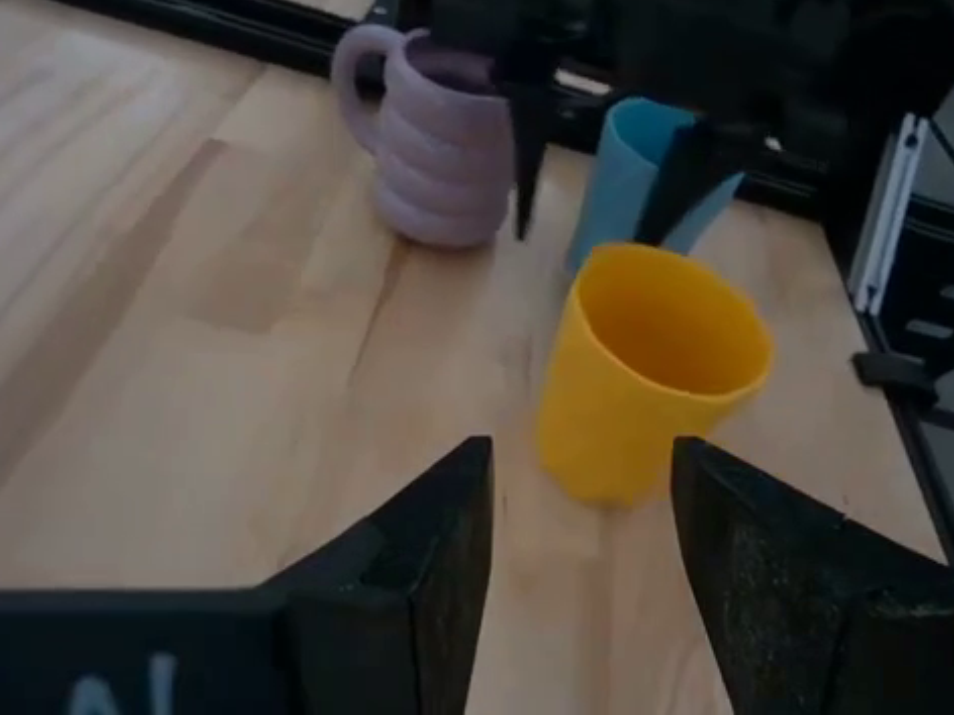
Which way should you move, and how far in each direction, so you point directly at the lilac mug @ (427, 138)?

67 millimetres left, then 46 millimetres up

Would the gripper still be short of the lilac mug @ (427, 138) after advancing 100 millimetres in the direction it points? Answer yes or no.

Yes

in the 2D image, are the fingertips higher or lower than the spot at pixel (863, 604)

Higher

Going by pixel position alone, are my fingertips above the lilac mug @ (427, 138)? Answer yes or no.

No

